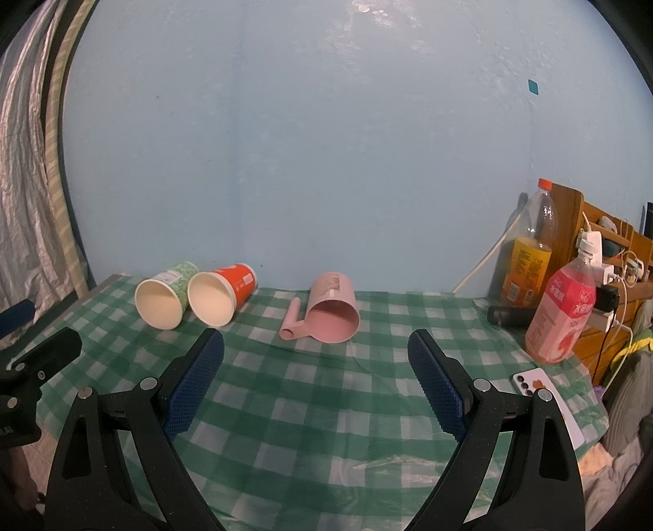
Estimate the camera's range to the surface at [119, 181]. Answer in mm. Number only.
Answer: 411
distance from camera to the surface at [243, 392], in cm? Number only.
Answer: 25.7
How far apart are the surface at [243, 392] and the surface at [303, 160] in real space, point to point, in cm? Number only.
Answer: 34.9
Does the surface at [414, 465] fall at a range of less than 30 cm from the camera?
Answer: yes
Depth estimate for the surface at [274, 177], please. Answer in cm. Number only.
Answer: 40.0
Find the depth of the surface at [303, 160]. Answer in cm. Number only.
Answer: 38.6
